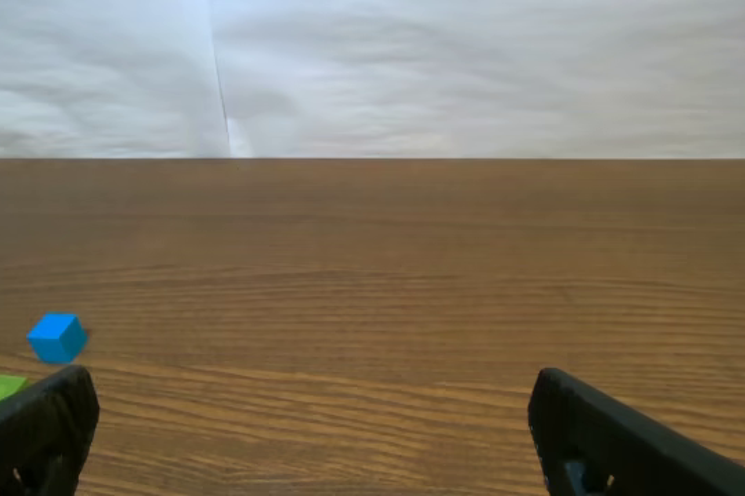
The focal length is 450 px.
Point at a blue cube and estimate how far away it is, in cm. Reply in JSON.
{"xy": [57, 336], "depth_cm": 33.1}
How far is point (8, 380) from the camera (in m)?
0.296
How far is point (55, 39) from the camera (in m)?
0.598
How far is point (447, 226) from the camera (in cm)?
47.2
